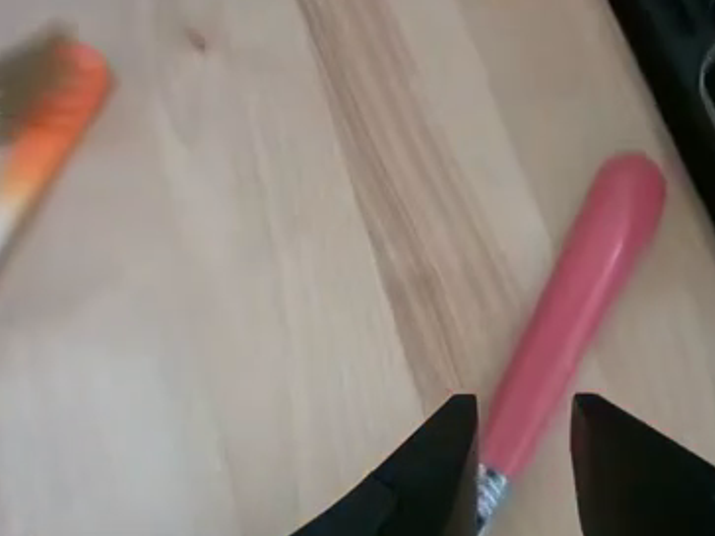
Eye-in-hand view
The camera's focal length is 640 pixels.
Under 30 centimeters from the camera, the spot at pixel (199, 440)? True or false?
true
Under 20 centimeters from the camera, the spot at pixel (436, 268)? True or false?
true
Under 6.9 centimeters from the camera, the spot at pixel (127, 479)? True or false?
false
Under 30 centimeters from the camera, the spot at pixel (34, 66)? True or false?
true
Under 50 centimeters from the camera, the spot at pixel (481, 87)? True or false?
true
